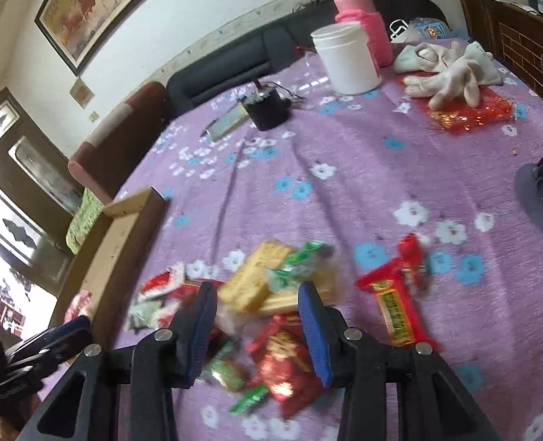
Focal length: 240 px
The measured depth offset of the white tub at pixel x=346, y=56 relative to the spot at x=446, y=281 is 146 millimeters.
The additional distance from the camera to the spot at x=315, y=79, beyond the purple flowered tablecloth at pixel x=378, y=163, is 196 millimeters.
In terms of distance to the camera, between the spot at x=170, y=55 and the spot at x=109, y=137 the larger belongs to the spot at x=170, y=55.
